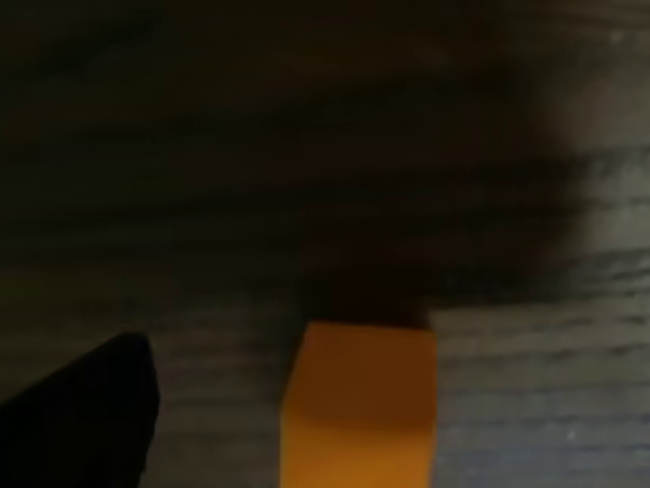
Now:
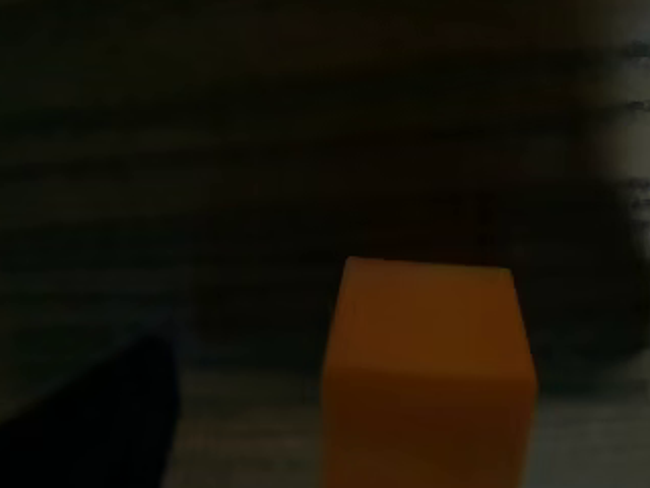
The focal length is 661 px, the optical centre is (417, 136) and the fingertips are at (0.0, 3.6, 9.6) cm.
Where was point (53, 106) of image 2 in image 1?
[87, 208]
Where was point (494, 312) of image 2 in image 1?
[415, 369]
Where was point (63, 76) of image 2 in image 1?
[96, 187]
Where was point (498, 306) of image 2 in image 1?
[419, 364]
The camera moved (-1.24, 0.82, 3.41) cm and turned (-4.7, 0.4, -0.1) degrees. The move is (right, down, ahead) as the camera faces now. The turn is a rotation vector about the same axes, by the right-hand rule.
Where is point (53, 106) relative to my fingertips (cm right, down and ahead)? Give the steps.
Match in image 1: (87, 208)
Lens distortion: small
Without the rotation = (87, 208) rotated by (4.7, -0.4, 0.1) degrees = (83, 153)
Disparity in y = 153 - 106 = 47 px
Pixels from centre = 153 - 136 = 17 px
Depth = (focal length · move down - pixels from centre · move ahead) / disparity = (661 · 0.82 - 17 · 3.41) / 47 = (542.02 - 57.97) / 47 = 484.05 / 47 = 10.3 cm
Right of the camera = (x - centre x) · depth / focal length = (53 - 417) · 10.3 / 661 = -5.7 cm
Down from the camera = (y - centre y) · depth / focal length = (106 - 136) · 10.3 / 661 = -0.5 cm
Offset = (right, down, depth) - fingertips = (-5.7, -0.5, 10.3) - (0.0, 3.6, 9.6) = (-5.7, -4.1, 0.7) cm
Between the fingers? no
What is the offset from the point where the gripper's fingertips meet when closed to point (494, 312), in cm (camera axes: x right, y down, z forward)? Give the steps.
Match in image 1: (415, 369)
Lens distortion: small
Without the rotation = (415, 369) rotated by (4.7, -0.4, 0.1) degrees = (410, 310)
Disparity in x = 410 - 494 = -84 px
Pixels from centre = 410 - 417 = -7 px
Depth = (focal length · move right - pixels from centre · move ahead) / disparity = (661 · (-1.24) - (-7) · 3.41) / (-84) = (-819.64 - (-23.87)) / (-84) = -795.77 / (-84) = 9.5 cm
Right of the camera = (x - centre x) · depth / focal length = (494 - 417) · 9.5 / 661 = 1.1 cm
Down from the camera = (y - centre y) · depth / focal length = (312 - 136) · 9.5 / 661 = 2.5 cm
Offset = (right, down, depth) - fingertips = (1.1, 2.5, 9.5) - (0.0, 3.6, 9.6) = (1.1, -1.1, -0.1) cm
Between the fingers? yes
